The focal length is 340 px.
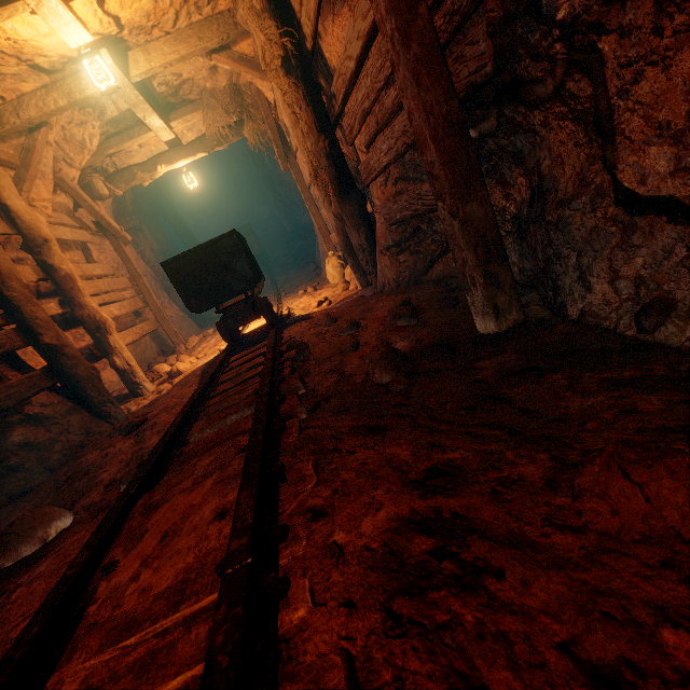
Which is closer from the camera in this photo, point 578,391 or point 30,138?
point 578,391

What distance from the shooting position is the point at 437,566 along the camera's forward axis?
85 centimetres

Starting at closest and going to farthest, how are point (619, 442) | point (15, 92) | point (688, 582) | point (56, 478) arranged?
point (688, 582) → point (619, 442) → point (56, 478) → point (15, 92)

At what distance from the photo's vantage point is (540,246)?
2.17 m

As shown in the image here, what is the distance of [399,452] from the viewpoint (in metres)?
1.40

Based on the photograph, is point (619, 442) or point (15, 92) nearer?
point (619, 442)

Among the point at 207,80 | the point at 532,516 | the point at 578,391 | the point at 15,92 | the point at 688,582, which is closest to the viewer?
the point at 688,582

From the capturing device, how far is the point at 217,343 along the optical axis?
7.22 m

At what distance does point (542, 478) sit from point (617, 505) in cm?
25

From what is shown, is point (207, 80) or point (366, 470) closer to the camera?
point (366, 470)

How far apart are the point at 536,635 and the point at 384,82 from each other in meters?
3.29

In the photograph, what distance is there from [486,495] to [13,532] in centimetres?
293

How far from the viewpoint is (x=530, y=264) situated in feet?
8.73

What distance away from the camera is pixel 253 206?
60.6 ft

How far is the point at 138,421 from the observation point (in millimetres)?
3379

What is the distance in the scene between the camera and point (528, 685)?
599mm

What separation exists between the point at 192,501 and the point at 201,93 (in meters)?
7.71

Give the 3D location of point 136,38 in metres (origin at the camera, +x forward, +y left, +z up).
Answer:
(4.95, 2.99, 4.40)

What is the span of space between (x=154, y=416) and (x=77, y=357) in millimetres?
1869

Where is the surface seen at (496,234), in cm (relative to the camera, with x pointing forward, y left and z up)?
(208, -91, 67)

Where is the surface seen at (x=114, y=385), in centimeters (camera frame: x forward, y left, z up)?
(666, 445, -78)

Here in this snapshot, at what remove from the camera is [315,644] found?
77 cm

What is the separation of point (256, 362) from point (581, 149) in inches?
120
